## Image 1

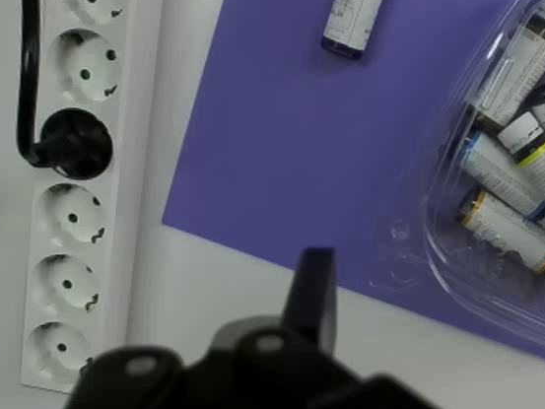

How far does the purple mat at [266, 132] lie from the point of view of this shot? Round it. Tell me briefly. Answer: 43 centimetres, roughly.
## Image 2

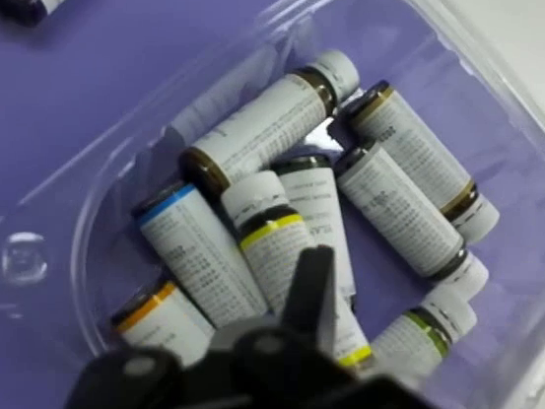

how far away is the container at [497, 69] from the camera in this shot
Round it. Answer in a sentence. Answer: I'd estimate 34 centimetres.
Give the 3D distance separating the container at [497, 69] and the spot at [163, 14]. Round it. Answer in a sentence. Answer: It's about 16 centimetres.
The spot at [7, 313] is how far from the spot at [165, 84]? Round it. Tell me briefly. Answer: Close to 10 centimetres.
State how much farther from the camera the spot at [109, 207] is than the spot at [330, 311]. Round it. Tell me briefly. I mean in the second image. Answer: 14 centimetres.
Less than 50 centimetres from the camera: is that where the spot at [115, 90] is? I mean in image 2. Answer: yes
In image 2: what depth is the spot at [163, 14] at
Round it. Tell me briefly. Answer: Somewhere near 30 centimetres.
